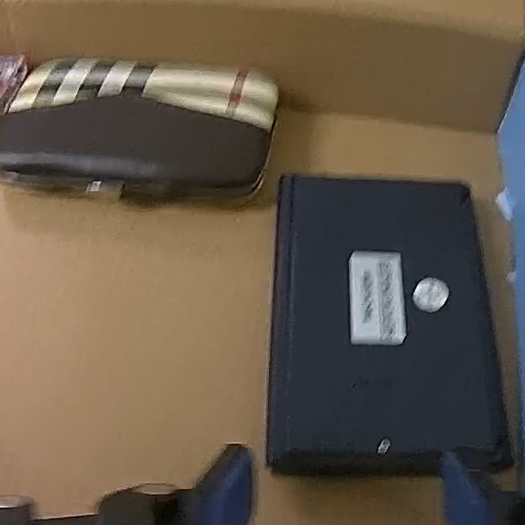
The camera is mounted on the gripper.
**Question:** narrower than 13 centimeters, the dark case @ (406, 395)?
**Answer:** Yes

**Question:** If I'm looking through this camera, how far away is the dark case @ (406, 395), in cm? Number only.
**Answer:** 19.1

